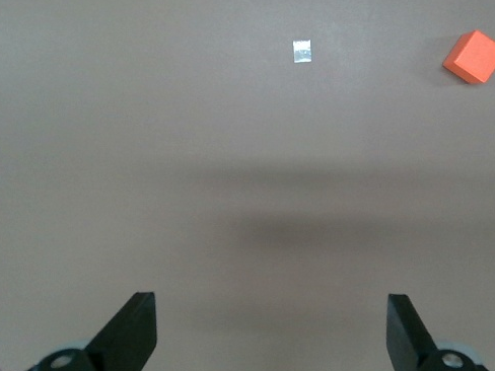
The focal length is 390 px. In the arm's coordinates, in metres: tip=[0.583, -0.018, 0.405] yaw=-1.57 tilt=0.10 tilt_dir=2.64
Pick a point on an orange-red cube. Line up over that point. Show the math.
Orange-red cube: at (475, 56)
Spot straight below the gripper: (304, 146)
Gap right in the image ≈ 0.220 m
Gap up in the image ≈ 0.120 m
Image right, in the arm's axes = (cos(yaw), sin(yaw)) = (cos(-1.57), sin(-1.57)) = (0.001, -1.000)
Image up, in the arm's axes = (-sin(yaw), cos(yaw)) = (1.000, 0.001)
Move = gap right × image right + gap up × image up = 0.220 × (0.001, -1.000) + 0.120 × (1.000, 0.001) = (0.120, -0.220) m
Target = tip + move = (0.583, -0.018) + (0.120, -0.220) = (0.703, -0.238) m
Length of the move = √(0.120² + (-0.220)²) = 0.251 m
Lined up before moving (within 0.02 m)? 0.251 ≥ 0.02, so no
